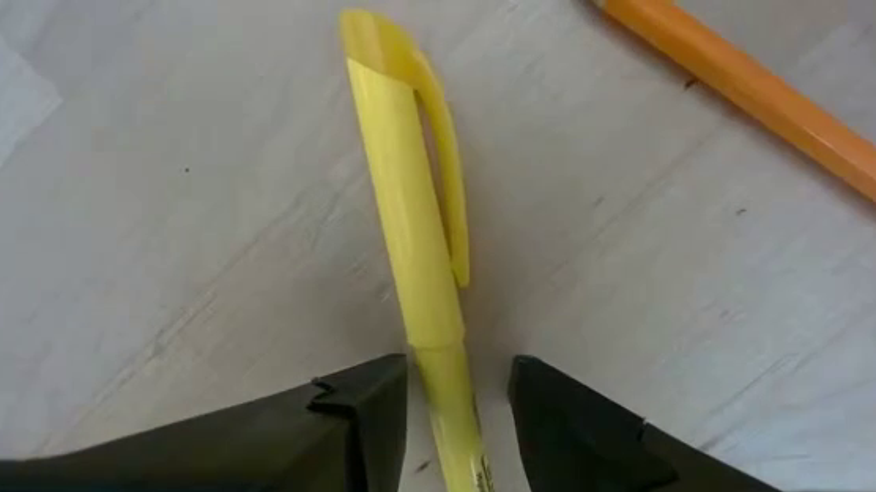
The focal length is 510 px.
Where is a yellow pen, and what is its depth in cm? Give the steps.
Location: (391, 73)
Edges: (398, 294), (468, 278)
Size in pixels = √((468 − 398)² + (294 − 278)²) = 72 px
True size ≈ 1.4 cm
Distance from the camera = focal length × true size ÷ size in pixels = 510 × 1.4 ÷ 72 = 9.9 cm
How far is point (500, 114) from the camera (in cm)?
9.5
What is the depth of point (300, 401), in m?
0.075
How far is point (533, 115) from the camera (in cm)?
9.5
